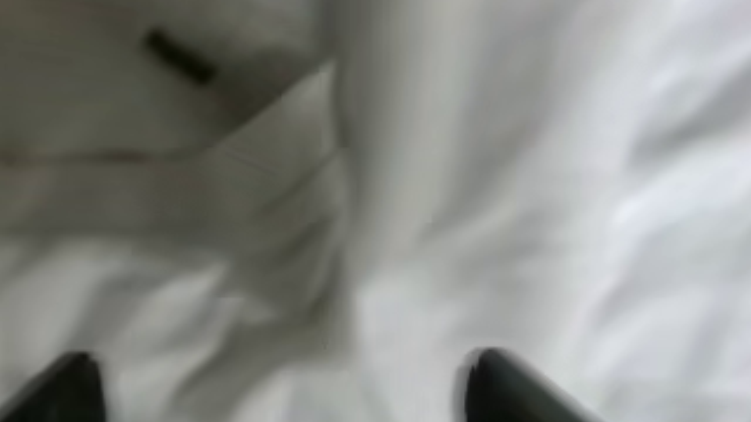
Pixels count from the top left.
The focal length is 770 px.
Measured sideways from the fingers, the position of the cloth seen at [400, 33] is 0.022 m right.
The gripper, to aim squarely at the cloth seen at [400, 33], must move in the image up.
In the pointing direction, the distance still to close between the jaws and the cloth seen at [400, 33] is 0.065 m.
